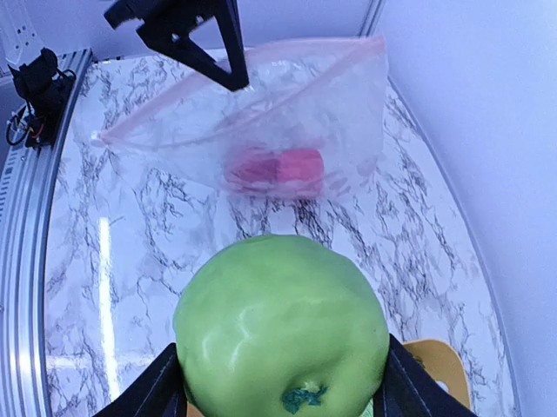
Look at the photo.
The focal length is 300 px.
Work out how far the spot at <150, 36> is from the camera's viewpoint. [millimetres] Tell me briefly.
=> Looking through the camera, the spot at <150, 36> is about 170 mm away.
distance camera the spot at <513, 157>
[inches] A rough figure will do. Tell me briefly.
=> From the lens, the spot at <513, 157> is about 15 in away.
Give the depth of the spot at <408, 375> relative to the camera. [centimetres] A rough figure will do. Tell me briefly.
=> The spot at <408, 375> is at a depth of 7 cm.
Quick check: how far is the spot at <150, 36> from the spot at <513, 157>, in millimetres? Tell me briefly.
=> As the crow flies, the spot at <150, 36> to the spot at <513, 157> is 524 mm.
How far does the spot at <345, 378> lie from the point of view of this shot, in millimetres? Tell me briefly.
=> Seen from the camera, the spot at <345, 378> lies at a depth of 69 mm.
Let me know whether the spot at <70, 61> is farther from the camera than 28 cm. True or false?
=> true
